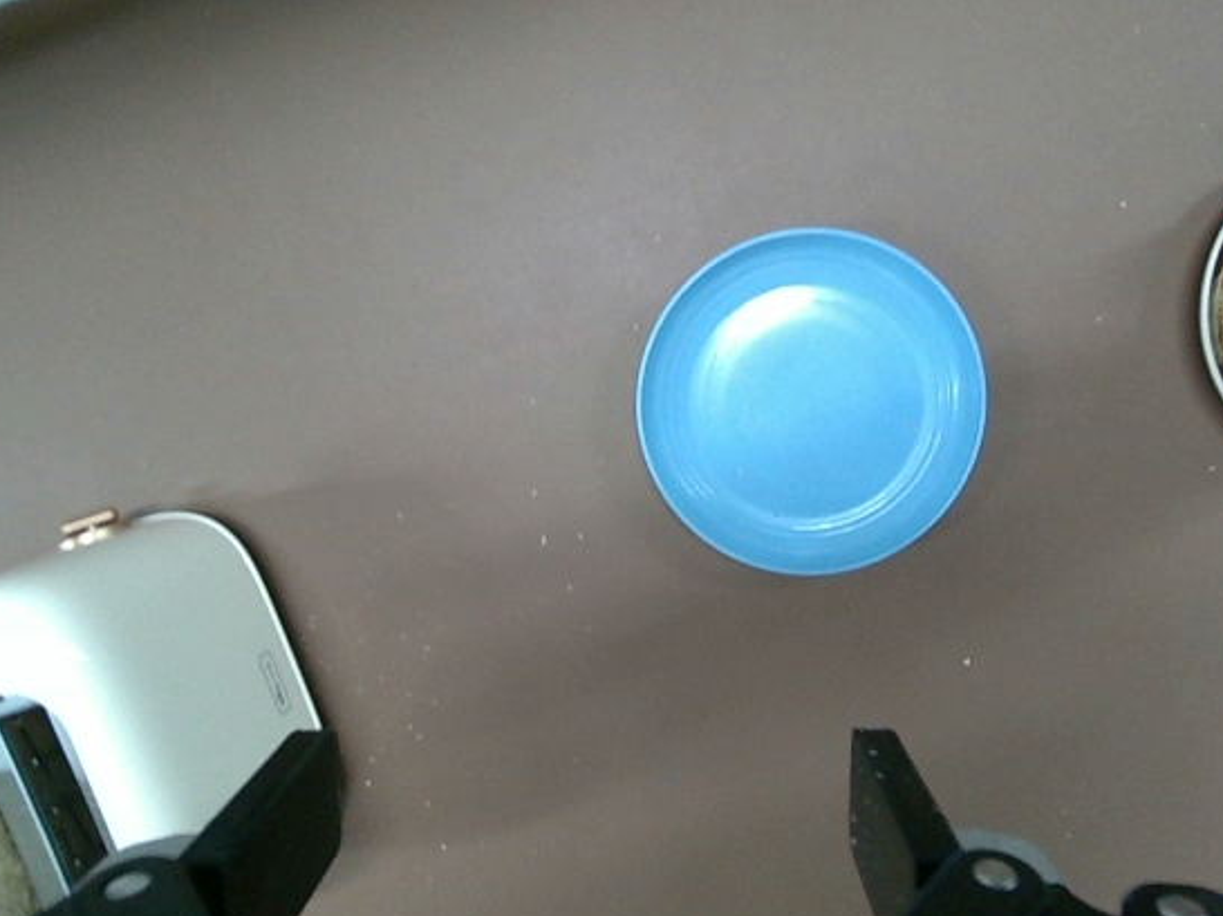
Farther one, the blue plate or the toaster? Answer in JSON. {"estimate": "blue plate"}
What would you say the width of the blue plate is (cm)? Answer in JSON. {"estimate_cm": 20.0}
